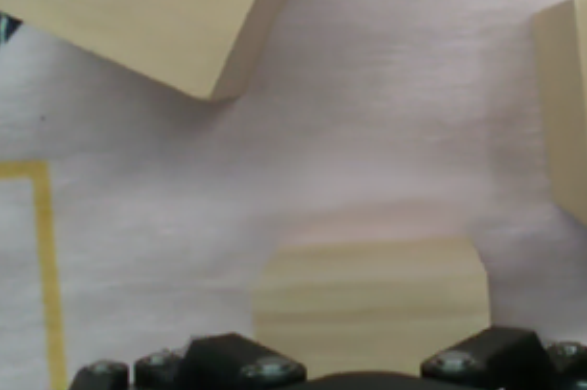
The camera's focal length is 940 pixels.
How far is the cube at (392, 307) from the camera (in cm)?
23.7
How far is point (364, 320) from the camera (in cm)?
23.8
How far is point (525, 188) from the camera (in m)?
0.294
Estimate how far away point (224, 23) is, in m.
0.236
